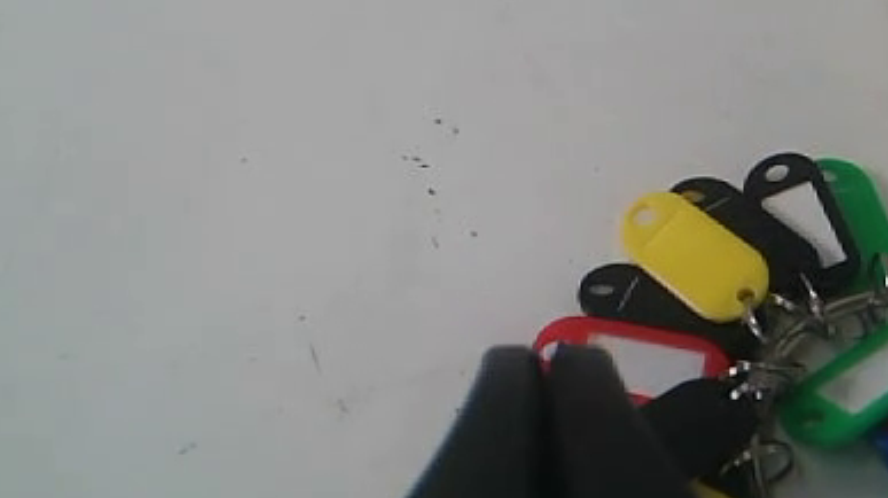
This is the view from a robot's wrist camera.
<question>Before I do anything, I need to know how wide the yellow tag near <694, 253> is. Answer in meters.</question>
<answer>0.020 m</answer>
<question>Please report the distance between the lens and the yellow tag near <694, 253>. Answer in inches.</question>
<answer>11.0 in</answer>
